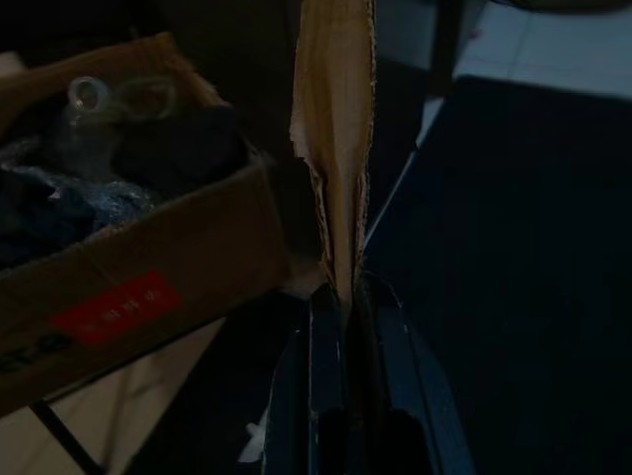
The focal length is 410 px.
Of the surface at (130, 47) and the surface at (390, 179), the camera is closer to the surface at (130, 47).
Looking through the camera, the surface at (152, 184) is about 364 millimeters away.
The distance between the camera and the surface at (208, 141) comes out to 370 millimeters.
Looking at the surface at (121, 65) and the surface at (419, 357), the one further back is the surface at (121, 65).
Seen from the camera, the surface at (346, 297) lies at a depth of 93 millimeters.
